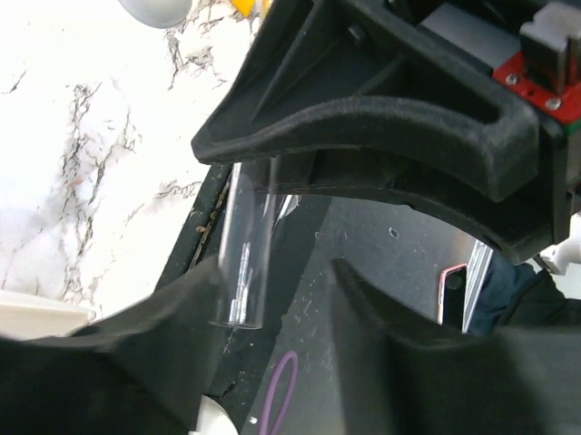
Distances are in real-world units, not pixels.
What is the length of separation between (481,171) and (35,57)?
0.949ft

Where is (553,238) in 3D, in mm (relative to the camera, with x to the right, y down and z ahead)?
(74, 5, 100)

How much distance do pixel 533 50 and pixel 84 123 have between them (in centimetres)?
28.3

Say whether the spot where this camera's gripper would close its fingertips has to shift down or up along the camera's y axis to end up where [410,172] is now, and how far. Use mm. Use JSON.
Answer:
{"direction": "up", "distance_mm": 35}

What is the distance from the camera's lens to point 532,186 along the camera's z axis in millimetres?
86

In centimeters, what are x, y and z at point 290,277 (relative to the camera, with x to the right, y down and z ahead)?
(-0.3, 6.3, 39.8)

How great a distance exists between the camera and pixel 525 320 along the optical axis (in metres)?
0.820

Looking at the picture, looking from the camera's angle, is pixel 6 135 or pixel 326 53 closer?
pixel 326 53

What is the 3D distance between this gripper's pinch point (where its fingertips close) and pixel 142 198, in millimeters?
190

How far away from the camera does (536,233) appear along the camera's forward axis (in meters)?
0.095

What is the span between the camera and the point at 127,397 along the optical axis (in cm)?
6.3

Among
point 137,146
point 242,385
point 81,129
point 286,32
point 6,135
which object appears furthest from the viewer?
point 242,385

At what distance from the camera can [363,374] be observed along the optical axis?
85 millimetres

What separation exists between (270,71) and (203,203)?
0.216 m

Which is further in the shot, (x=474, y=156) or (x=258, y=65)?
(x=258, y=65)

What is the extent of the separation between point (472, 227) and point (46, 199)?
274mm

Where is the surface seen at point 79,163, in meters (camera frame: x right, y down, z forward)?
(-0.159, -0.043, 0.262)

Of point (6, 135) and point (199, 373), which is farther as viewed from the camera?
point (6, 135)

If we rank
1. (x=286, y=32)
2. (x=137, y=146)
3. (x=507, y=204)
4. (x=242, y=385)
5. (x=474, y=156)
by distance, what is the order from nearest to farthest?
1. (x=474, y=156)
2. (x=507, y=204)
3. (x=286, y=32)
4. (x=137, y=146)
5. (x=242, y=385)

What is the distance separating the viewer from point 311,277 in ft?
1.371

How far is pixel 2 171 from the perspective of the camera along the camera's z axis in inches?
9.27

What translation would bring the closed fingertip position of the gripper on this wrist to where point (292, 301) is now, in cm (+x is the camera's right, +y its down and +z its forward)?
(0.6, 7.2, 25.6)

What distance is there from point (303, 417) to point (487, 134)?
46.0cm

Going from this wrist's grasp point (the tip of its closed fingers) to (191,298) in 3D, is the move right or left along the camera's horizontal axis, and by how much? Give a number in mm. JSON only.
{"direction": "left", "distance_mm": 23}

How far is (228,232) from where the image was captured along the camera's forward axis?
0.128m

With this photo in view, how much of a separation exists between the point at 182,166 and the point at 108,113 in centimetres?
6.9

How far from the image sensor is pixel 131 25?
27.0 centimetres
